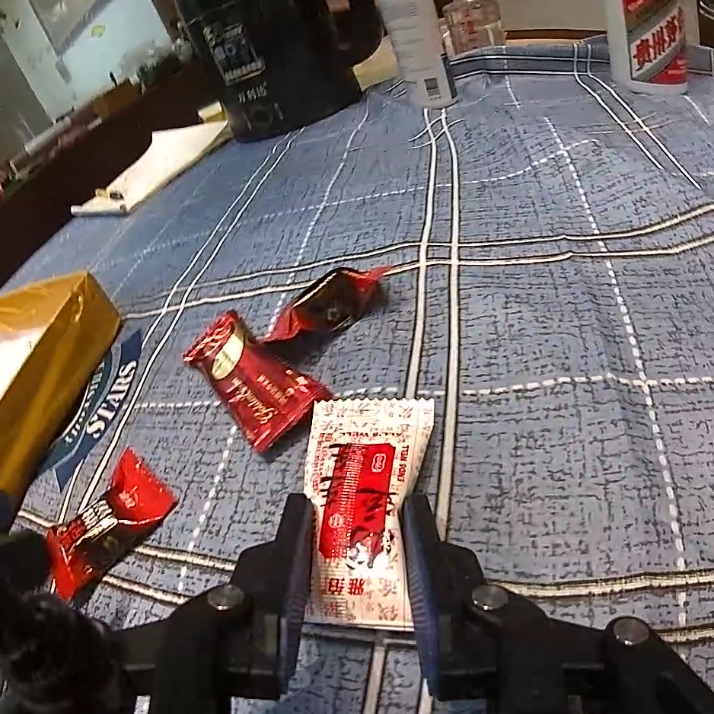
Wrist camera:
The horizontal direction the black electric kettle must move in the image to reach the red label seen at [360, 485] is right.
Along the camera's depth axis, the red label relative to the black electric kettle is closer.
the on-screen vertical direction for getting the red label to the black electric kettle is up
